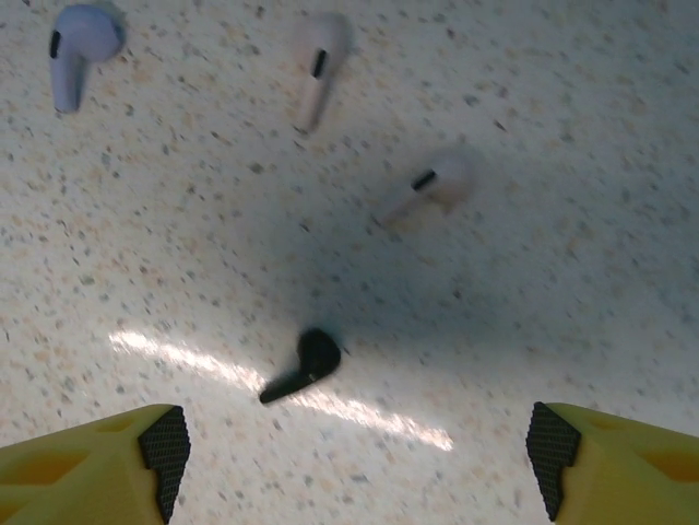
Q1. Taking error as where the robot ended minus where it should be, in image x increasing rightward: if it should be at the loose black earbud located at (308,365) but ended at the lilac bud located at (78,44), is the error negative or positive?
A1. Negative.

Q2. To make the lilac bud located at (78,44)'s bounding box enclose the loose black earbud located at (308,365) as well, do you extend it on the left or right side?
A2. Right.

